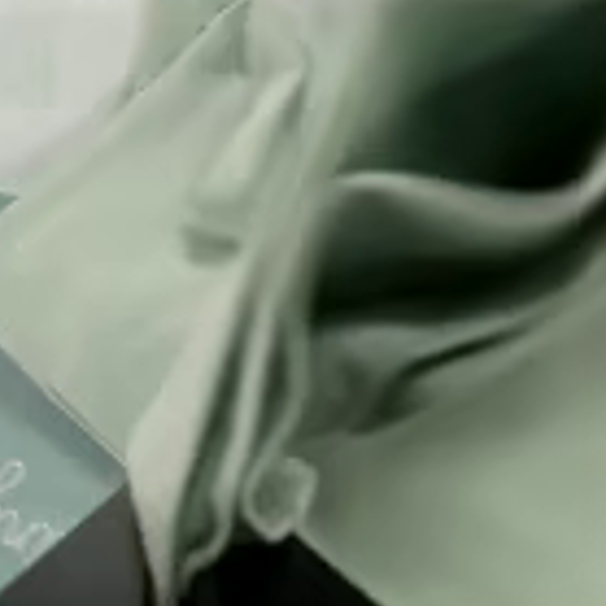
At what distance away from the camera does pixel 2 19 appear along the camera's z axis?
0.407 m

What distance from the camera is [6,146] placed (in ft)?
1.311

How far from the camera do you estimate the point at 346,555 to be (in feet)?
0.969

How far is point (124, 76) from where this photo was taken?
14.69 inches

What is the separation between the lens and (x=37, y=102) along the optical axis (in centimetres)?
39.4

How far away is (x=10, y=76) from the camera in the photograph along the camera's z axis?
0.402 metres

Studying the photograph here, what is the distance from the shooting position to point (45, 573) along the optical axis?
0.139m
